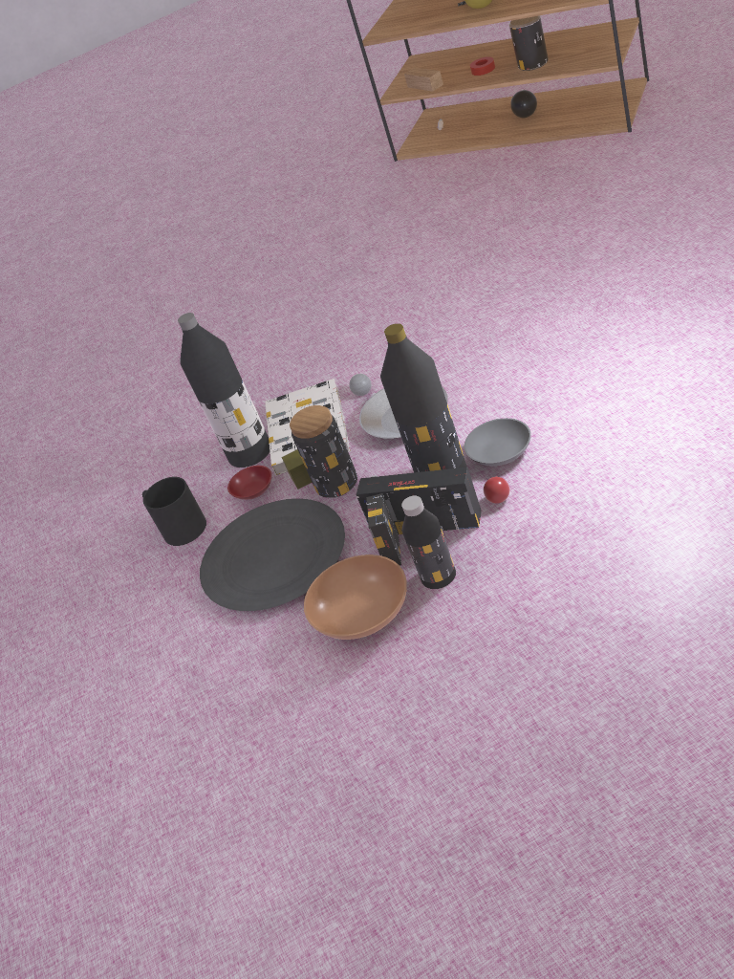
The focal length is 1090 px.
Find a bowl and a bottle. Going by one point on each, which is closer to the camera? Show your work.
Bowl: at (498, 442), depth ≈ 188.2 cm
Bottle: at (427, 545), depth ≈ 161.4 cm
Comparison: 161.4 < 188.2
Closer: bottle
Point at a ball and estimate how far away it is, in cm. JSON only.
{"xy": [360, 384], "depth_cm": 207.9}
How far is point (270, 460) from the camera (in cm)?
200.3
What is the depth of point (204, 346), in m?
1.896
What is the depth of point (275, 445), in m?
2.032
